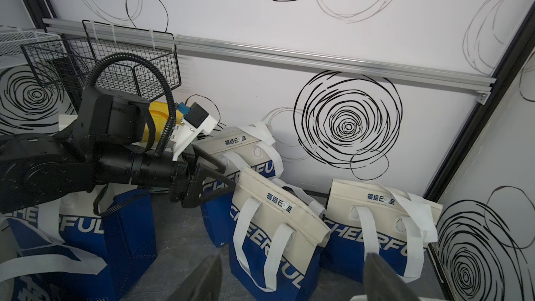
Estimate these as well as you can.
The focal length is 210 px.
(1) Is the white handle seen at (283, 233) left or right of the gripper, and by how much? Use a full sentence.
Solution: The sideways correction needed to align the end effector with the white handle seen at (283, 233) is 1.7 cm to the left.
(2) how much distance between gripper fingers and the takeout bag seen at (250, 142)
Use a full sentence.
Solution: Measured at the fingertips, my distance to the takeout bag seen at (250, 142) is 42.5 cm.
(3) What's the camera's distance to the white handle seen at (283, 233)? Use a full sentence.
Solution: The estimated depth of the white handle seen at (283, 233) from the camera is 32.6 cm.
